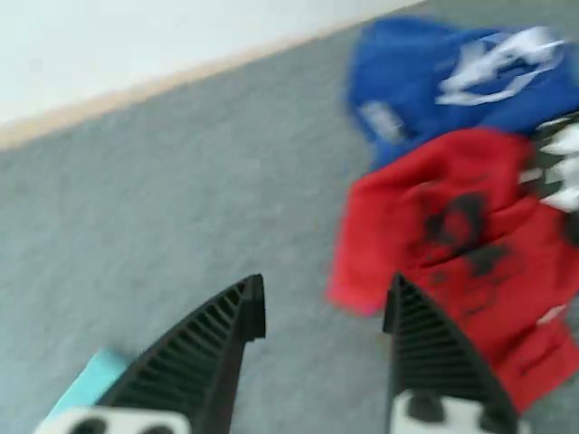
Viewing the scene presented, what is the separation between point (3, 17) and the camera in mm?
342

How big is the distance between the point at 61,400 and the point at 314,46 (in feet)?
1.25

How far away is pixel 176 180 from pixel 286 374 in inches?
7.89

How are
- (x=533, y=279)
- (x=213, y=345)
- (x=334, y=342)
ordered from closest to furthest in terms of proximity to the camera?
(x=213, y=345), (x=533, y=279), (x=334, y=342)

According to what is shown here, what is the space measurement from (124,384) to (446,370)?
0.221 feet

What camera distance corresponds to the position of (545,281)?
0.836ft

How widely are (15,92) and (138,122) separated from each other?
131 millimetres

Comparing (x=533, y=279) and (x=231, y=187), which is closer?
(x=533, y=279)

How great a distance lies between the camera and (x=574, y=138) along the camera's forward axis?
233 mm

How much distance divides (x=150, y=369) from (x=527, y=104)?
0.30 metres

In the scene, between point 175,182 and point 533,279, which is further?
point 175,182

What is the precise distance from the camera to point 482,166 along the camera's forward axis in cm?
26.9

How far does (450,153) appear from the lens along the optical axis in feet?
0.91

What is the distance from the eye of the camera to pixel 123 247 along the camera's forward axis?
1.224ft

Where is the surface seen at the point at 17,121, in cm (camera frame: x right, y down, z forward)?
(-29.9, -10.6, 45.2)

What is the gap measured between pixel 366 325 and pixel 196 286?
0.472ft

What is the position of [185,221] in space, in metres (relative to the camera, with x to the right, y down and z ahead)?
(-0.092, 0.003, 0.369)

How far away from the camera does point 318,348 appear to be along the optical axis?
0.31 m

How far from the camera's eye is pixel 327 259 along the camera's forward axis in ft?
1.09

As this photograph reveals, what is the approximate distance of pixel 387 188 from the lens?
0.966 ft

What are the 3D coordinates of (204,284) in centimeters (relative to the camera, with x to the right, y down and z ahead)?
(-7.1, 5.6, 34.5)

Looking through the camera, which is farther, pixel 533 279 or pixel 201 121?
pixel 201 121

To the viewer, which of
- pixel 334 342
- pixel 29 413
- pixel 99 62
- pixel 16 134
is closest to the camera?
pixel 334 342
